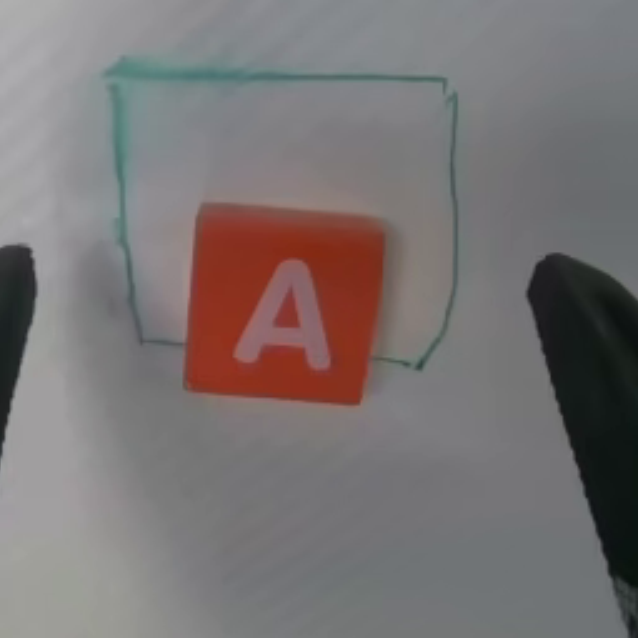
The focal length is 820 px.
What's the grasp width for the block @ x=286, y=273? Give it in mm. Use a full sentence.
To grasp the block @ x=286, y=273, the gripper must open about 30 mm.
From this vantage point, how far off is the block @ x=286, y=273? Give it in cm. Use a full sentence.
The camera sees the block @ x=286, y=273 at a depth of 12.9 cm.
